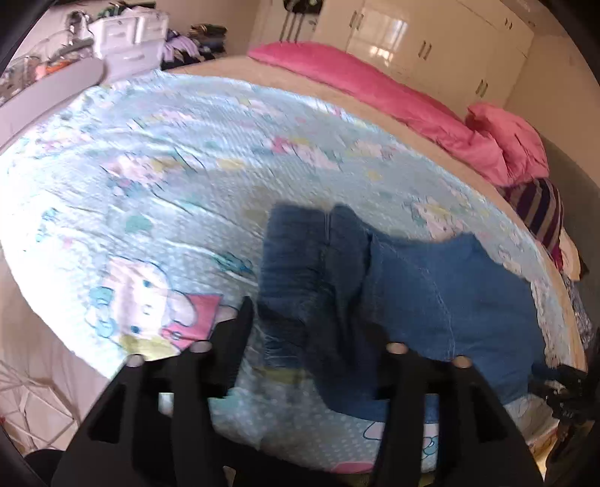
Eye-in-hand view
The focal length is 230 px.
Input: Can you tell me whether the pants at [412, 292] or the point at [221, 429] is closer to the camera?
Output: the point at [221, 429]
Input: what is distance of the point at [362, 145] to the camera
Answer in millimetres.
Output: 404 millimetres
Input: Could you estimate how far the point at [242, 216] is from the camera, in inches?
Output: 7.8 inches
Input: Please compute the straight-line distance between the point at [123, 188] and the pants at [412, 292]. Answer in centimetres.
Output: 28.7 centimetres
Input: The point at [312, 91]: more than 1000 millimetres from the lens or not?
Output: no
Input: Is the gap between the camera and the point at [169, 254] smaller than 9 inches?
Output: yes
